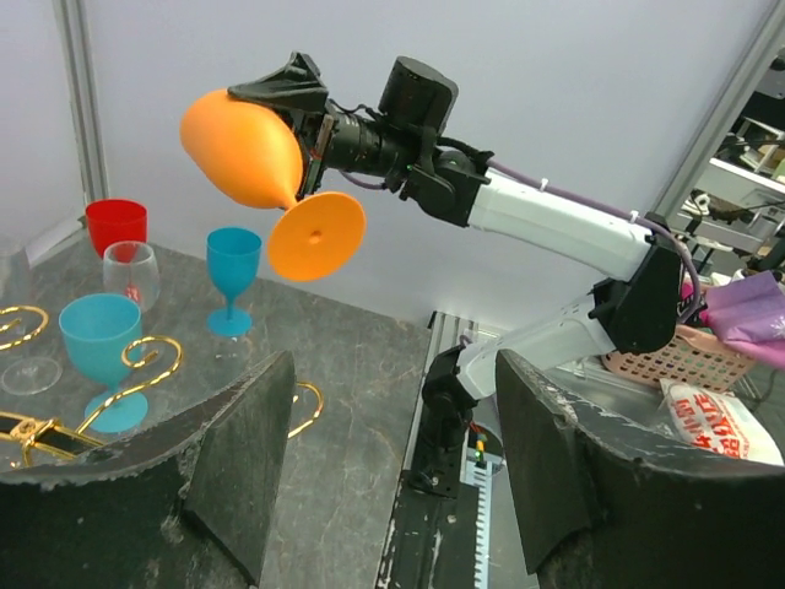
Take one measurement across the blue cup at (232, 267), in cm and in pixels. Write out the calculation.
Real size ≈ 18.4 cm
Edge pixels: (228, 336), (235, 227)
Apparent size = √((235 − 228)² + (336 − 227)²) = 109 px
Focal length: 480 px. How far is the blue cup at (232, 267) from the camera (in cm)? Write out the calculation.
Distance = focal length × real size / apparent size = 480 × 18.4 / 109 = 81.0 cm
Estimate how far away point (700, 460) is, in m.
0.065
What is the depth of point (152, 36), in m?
0.789
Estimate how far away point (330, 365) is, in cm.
80.0
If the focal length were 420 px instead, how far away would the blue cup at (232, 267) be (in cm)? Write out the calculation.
Distance = focal length × real size / apparent size = 420 × 18.4 / 109 = 70.9 cm
